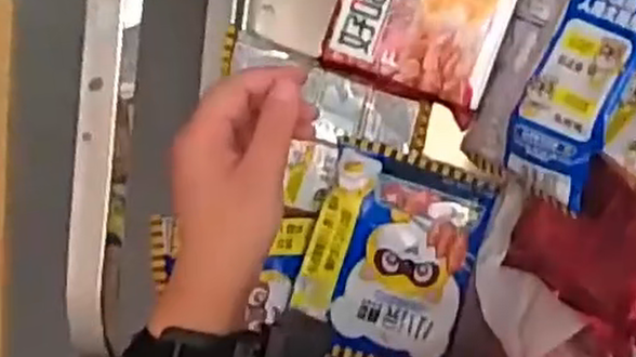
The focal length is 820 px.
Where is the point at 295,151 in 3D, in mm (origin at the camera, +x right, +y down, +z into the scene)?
(-16, -20, 623)

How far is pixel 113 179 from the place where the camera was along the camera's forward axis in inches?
21.13

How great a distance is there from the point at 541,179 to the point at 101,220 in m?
0.28

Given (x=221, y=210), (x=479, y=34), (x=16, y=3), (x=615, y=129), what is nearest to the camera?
(x=221, y=210)

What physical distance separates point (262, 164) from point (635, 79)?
255 millimetres

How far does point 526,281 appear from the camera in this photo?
58.8 cm

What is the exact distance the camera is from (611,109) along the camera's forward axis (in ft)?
1.64

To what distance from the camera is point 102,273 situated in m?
0.54

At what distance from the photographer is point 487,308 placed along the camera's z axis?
599 millimetres

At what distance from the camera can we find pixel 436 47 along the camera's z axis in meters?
0.57

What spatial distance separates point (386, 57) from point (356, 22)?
0.03 m

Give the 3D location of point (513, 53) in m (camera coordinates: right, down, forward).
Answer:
(0.136, -0.087, 0.564)

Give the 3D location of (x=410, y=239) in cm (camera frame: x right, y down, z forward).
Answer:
(6.8, 4.5, 59.7)

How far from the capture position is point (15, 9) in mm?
1365

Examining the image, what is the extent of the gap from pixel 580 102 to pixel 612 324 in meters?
0.15

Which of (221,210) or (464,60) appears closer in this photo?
(221,210)

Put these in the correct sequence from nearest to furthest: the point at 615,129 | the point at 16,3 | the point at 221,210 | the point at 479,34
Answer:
the point at 221,210, the point at 615,129, the point at 479,34, the point at 16,3

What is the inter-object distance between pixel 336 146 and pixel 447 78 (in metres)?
0.10

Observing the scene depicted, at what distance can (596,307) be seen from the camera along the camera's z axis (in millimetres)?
541

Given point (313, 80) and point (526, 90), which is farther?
point (313, 80)

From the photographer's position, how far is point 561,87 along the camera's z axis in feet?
1.71

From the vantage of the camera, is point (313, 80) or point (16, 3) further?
point (16, 3)

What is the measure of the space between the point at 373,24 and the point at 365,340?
0.23 metres
